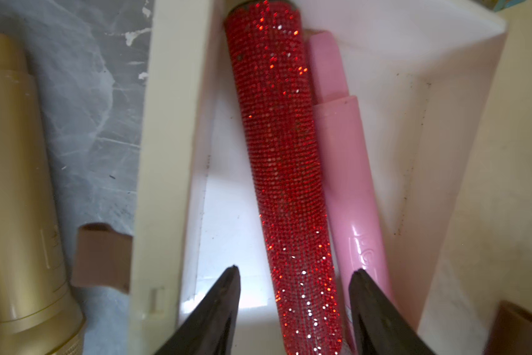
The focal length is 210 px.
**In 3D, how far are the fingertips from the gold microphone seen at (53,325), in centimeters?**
Around 19.7 cm

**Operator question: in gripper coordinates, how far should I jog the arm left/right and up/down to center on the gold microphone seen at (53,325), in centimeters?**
17.6 cm left; 8.3 cm down

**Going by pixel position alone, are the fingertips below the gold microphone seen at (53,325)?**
No

